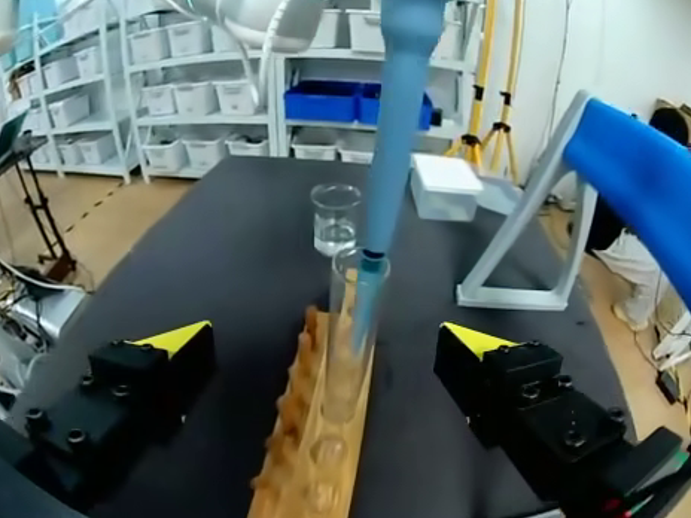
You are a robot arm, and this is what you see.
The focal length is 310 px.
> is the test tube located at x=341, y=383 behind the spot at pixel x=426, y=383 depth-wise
no
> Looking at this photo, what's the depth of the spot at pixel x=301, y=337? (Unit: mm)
304
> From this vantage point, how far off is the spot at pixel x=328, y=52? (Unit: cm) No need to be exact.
145
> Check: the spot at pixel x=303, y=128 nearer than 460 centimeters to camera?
yes
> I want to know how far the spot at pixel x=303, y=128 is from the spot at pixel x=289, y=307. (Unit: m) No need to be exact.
1.91
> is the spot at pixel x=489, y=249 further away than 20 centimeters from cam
yes
